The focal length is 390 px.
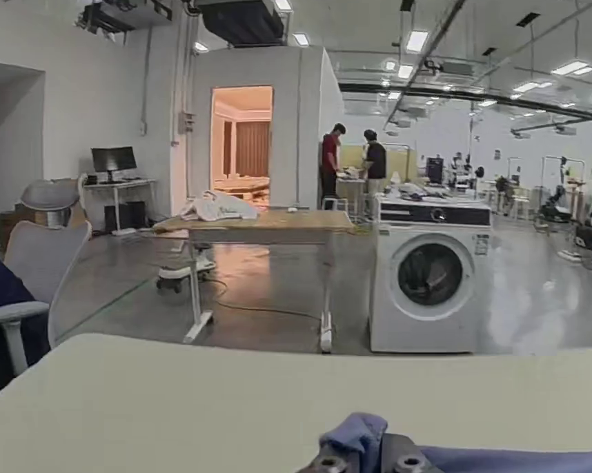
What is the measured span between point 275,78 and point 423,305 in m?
5.638

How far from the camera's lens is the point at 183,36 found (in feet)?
20.021

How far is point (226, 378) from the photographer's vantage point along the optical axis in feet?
2.735

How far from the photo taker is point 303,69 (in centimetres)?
648.5

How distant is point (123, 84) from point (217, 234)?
5.372 metres

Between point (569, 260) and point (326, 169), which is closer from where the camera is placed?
point (569, 260)

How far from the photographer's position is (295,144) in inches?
265.37

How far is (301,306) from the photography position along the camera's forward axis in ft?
9.323

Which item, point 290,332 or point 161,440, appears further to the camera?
point 290,332

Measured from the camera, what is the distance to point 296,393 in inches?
30.36

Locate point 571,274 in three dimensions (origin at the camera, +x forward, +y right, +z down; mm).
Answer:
(3579, 3033, 379)

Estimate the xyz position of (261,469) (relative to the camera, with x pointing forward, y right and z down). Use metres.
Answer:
(0.551, -0.069, 0.366)

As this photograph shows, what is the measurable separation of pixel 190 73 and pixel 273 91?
1.545 m

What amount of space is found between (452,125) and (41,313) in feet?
25.652

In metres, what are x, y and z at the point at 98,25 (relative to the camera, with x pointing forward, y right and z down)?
(5.379, -3.332, -3.405)

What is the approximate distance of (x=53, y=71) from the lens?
4470 mm

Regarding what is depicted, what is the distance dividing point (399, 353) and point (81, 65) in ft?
18.865

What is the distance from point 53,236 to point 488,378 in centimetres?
163.3

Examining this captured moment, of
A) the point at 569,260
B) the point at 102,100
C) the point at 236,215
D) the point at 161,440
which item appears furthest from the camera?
the point at 102,100

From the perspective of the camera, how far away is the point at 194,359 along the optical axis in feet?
3.002

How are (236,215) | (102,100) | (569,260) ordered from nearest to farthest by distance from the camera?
1. (236,215)
2. (569,260)
3. (102,100)

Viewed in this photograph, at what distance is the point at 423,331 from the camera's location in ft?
6.483
